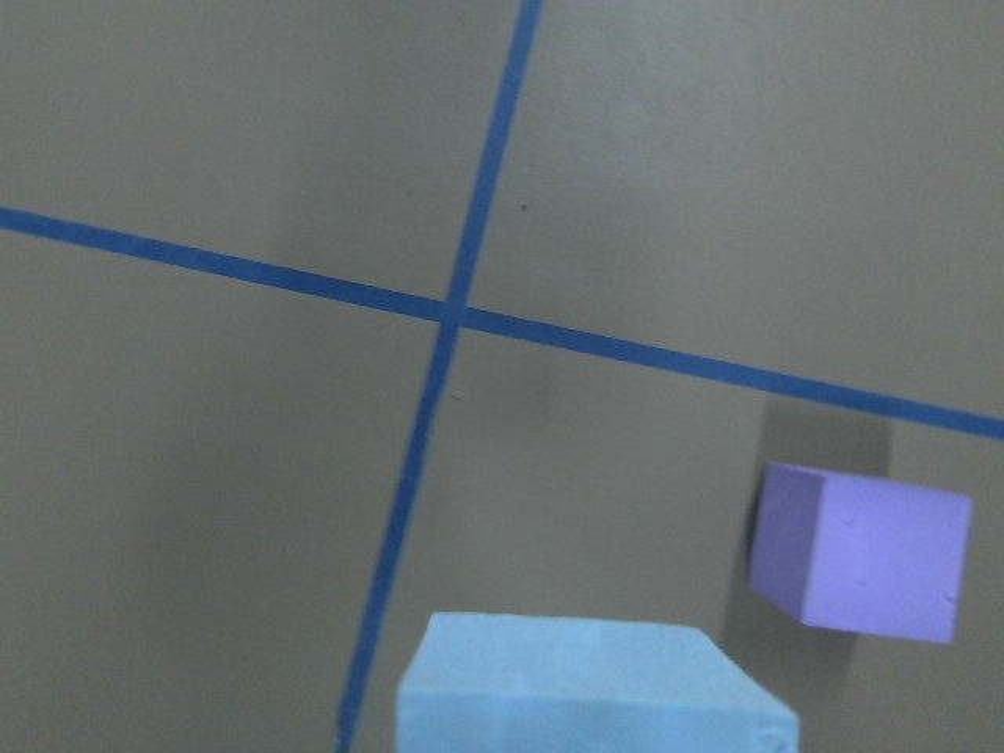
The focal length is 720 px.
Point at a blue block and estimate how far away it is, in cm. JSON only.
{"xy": [589, 691], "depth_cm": 11.7}
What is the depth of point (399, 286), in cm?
34.2
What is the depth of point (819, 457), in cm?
34.5
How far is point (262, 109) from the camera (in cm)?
34.1
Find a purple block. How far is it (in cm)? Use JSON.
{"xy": [862, 549], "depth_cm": 28.4}
